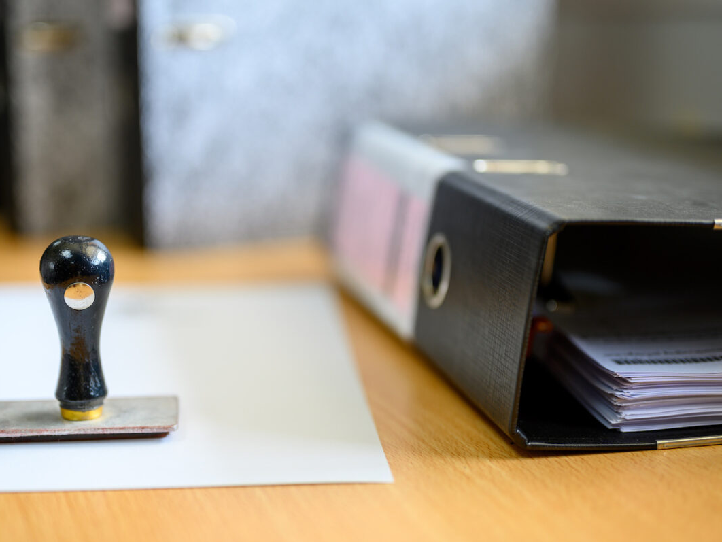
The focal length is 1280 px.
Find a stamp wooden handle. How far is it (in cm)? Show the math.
Position in the image: (79, 319)
Edge pixels: (75, 236), (82, 418)
Apparent span = sqrt((82 - 75)^2 + (418 - 236)^2) = 182 px
Actual span ≈ 6.3 cm
Distance = focal length * actual span / apparent span = 1280 * 6.3 / 182 = 44.3 cm
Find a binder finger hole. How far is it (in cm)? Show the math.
Position in the image: (436, 271)
Edge pixels: (433, 308), (440, 233)
Apparent span = sqrt((440 - 433)^2 + (308 - 233)^2) = 75 px
Actual span ≈ 3.1 cm
Distance = focal length * actual span / apparent span = 1280 * 3.1 / 75 = 52.9 cm
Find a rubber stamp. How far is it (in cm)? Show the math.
Position in the image: (78, 364)
Edge pixels: (76, 438), (81, 236)
Apparent span = sqrt((81 - 76)^2 + (438 - 236)^2) = 202 px
Actual span ≈ 7.1 cm
Distance = focal length * actual span / apparent span = 1280 * 7.1 / 202 = 45.0 cm
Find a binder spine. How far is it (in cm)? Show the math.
Position in the image: (484, 292)
Edge pixels: (484, 185), (484, 413)
Apparent span = 413 - 185 = 228 px
Actual span ≈ 8.4 cm
Distance = focal length * actual span / apparent span = 1280 * 8.4 / 228 = 47.2 cm
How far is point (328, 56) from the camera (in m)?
0.696
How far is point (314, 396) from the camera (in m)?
0.499
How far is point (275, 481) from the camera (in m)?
0.428
